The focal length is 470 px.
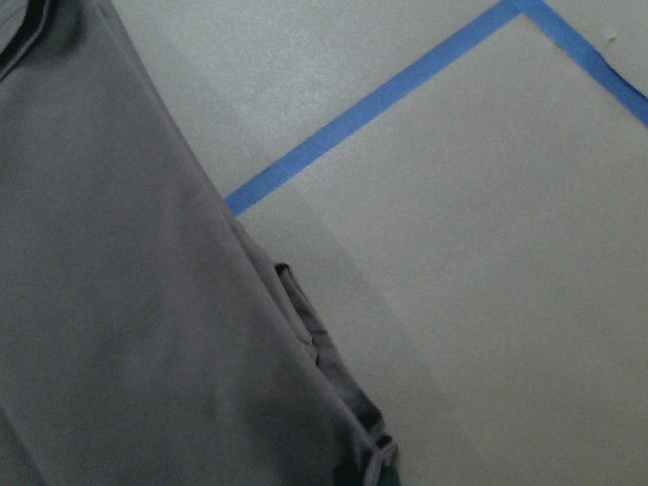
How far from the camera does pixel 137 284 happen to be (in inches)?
7.60

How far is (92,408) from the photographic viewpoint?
0.608 ft

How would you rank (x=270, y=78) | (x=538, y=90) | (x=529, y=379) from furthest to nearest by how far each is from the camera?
(x=270, y=78)
(x=538, y=90)
(x=529, y=379)

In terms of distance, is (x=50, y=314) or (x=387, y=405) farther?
(x=50, y=314)

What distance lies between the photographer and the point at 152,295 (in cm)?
19.0

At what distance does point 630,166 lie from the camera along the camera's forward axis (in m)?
0.176

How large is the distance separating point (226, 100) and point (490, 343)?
0.492 ft

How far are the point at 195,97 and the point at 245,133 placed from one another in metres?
0.031

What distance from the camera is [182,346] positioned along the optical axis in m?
0.184

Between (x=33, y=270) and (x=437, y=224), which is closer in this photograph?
(x=437, y=224)

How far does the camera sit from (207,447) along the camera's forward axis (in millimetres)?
175

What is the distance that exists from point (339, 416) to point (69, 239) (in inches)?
5.43

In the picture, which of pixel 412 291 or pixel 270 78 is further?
pixel 270 78

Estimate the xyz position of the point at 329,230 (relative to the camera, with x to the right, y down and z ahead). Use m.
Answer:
(0.002, -0.004, 0.187)

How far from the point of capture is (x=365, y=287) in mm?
179

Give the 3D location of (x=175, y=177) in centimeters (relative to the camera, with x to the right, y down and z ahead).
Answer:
(-6.3, -2.7, 19.8)

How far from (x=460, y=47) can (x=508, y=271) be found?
0.098 m

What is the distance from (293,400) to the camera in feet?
0.557

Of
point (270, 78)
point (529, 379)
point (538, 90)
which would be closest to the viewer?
point (529, 379)

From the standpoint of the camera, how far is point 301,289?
0.183m

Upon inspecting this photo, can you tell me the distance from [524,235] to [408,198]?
0.045 metres

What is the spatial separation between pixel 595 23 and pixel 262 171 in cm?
15.2

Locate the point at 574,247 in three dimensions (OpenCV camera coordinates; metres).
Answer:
(0.091, 0.002, 0.172)
